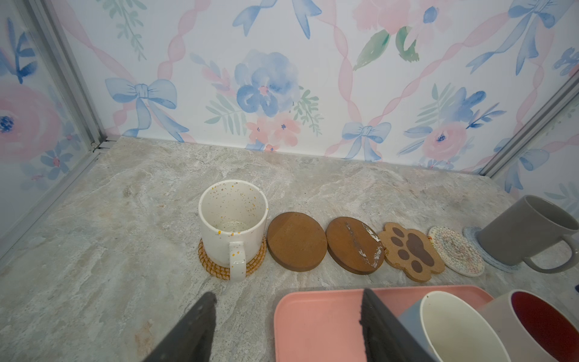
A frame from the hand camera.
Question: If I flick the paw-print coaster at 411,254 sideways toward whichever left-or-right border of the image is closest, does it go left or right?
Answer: right

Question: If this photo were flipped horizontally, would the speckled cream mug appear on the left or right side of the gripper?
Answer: right

